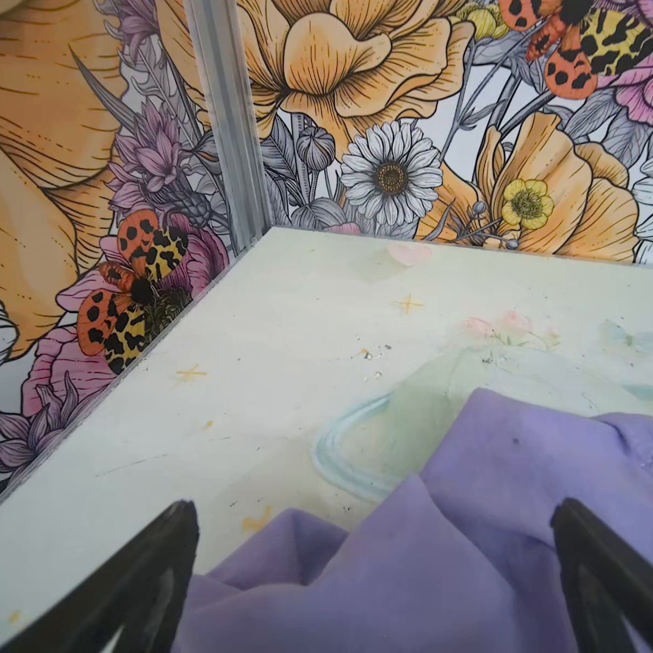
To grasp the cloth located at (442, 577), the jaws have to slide right.
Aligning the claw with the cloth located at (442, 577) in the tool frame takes 21 mm to the right and 32 mm down.
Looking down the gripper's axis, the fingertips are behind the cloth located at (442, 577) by 7 mm.
